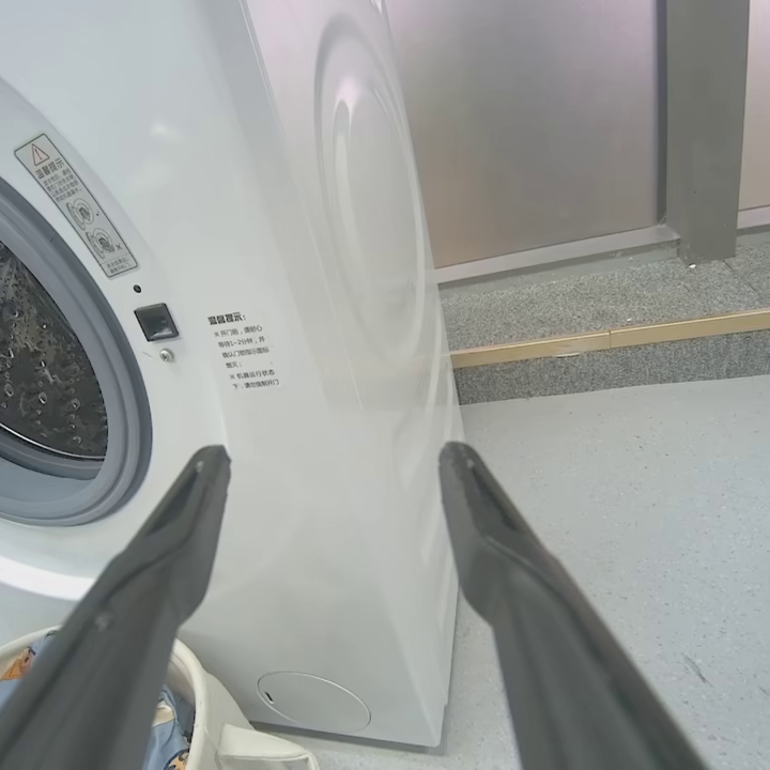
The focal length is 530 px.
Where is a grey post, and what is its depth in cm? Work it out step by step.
Location: (703, 129)
Edge pixels: (661, 132), (743, 132)
Size in pixels = 743 - 661 = 82 px
Real size ≈ 14.2 cm
Depth = focal length × real size / size in pixels = 530 × 14.2 / 82 = 91.8 cm
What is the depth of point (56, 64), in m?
0.250
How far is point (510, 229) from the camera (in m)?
1.177
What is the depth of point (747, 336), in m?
0.838
